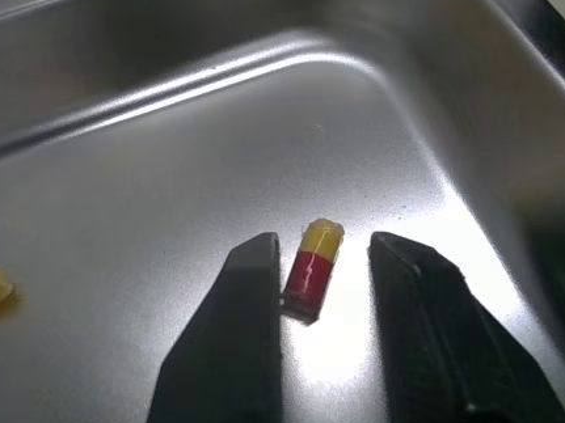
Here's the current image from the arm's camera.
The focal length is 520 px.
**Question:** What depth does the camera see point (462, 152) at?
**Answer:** ~11.1 cm.

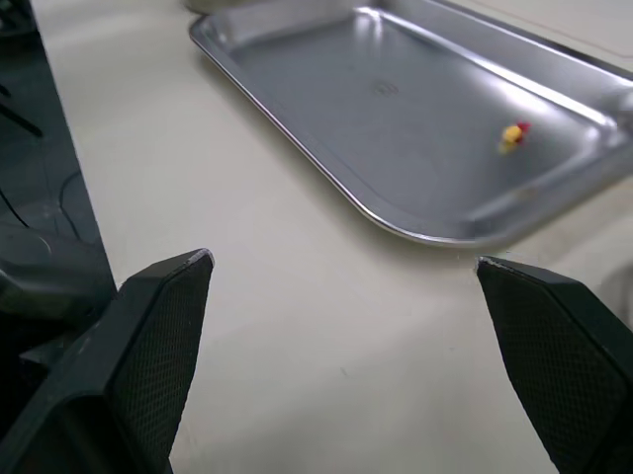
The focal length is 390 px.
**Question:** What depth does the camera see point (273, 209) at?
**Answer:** ~20.0 cm.

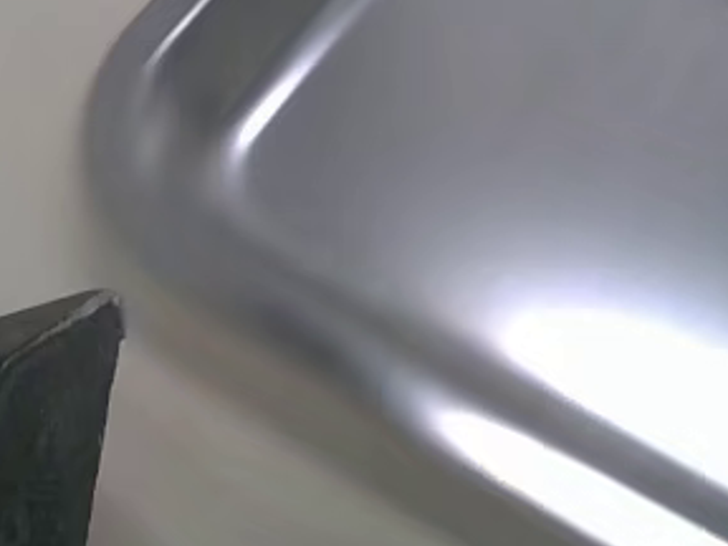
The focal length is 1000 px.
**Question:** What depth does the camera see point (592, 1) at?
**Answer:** ~24.5 cm.

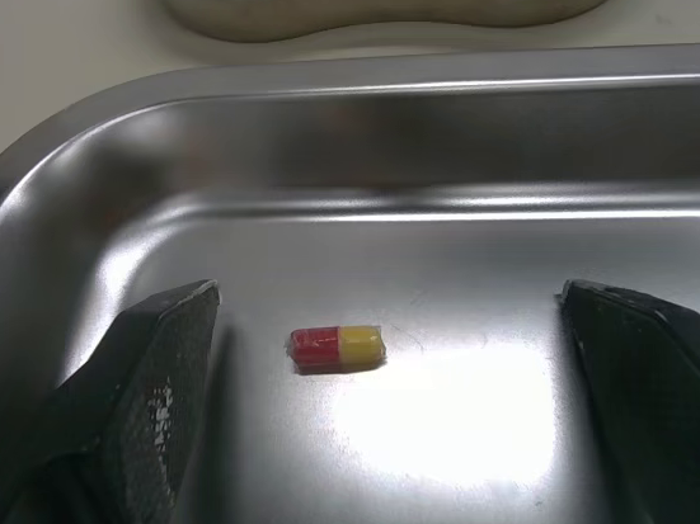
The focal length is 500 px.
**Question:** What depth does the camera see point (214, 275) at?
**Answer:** ~11.9 cm.

